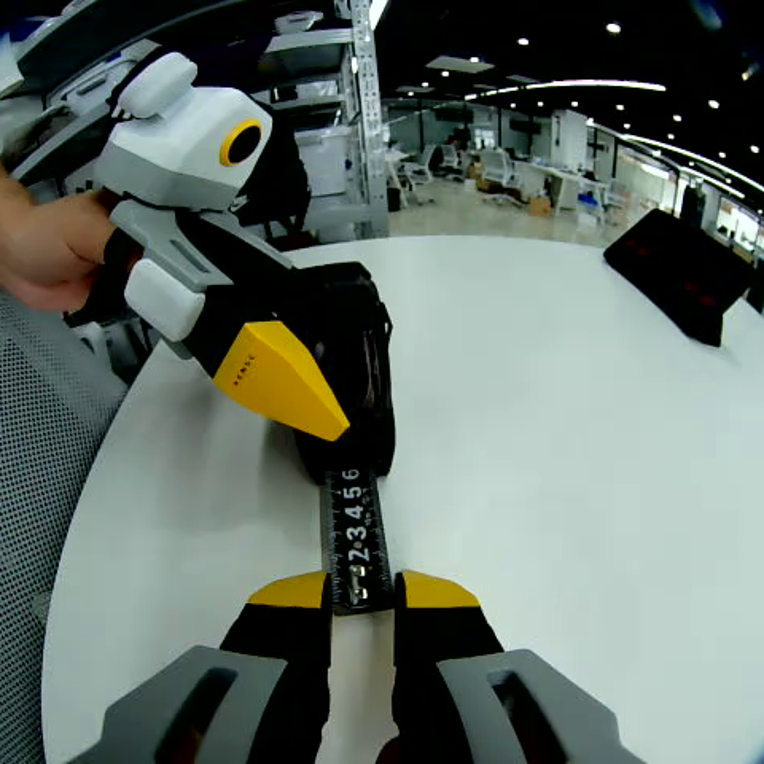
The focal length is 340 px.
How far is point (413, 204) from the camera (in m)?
3.483
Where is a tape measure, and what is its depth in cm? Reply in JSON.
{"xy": [350, 505], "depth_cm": 13.9}
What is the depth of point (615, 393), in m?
0.190
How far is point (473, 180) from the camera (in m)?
3.852
